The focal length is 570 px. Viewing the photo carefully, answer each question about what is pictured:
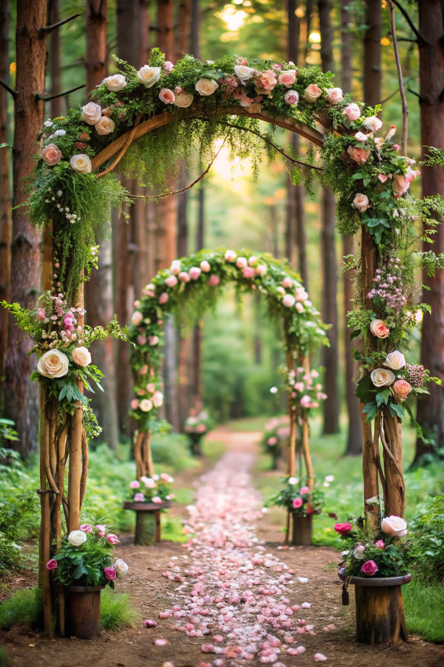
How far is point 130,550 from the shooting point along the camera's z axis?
19.6ft

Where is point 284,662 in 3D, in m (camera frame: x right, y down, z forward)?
(0.38, 2.00, 3.45)

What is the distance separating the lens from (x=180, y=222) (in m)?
14.3

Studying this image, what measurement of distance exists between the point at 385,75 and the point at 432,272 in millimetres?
11452

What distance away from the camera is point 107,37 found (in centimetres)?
1420

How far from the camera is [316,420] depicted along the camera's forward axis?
22.8m

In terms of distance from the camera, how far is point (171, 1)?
35.7 feet

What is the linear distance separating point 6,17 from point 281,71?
7.10m

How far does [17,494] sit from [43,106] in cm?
394

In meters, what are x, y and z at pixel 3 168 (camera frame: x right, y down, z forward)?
(-3.58, -2.71, 9.29)

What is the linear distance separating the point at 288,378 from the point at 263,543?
1927 millimetres

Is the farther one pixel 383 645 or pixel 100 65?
pixel 100 65

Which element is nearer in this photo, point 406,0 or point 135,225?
point 406,0

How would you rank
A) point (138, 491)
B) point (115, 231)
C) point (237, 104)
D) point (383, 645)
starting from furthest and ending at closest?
1. point (115, 231)
2. point (138, 491)
3. point (237, 104)
4. point (383, 645)

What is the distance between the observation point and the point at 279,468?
486 inches

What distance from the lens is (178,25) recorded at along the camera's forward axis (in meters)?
12.8

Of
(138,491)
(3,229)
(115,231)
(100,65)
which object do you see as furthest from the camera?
(115,231)

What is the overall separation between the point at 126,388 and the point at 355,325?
7.53 metres

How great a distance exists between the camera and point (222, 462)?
1379cm

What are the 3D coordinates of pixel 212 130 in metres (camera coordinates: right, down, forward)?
(-0.07, -1.58, 4.43)

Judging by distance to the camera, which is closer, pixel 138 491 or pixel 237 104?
pixel 237 104

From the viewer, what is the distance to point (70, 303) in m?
4.11

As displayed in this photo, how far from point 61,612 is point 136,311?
12.2 feet
